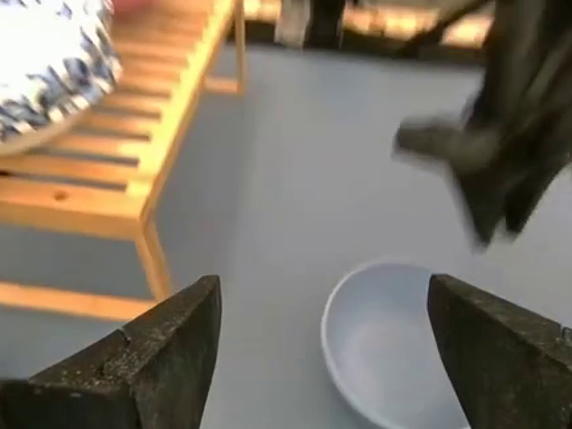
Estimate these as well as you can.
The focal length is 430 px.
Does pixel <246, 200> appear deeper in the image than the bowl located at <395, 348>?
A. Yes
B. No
A

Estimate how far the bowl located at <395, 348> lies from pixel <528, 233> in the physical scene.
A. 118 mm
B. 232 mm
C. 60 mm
B

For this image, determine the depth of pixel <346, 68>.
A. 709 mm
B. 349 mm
A

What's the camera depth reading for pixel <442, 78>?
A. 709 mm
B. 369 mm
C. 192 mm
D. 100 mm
A

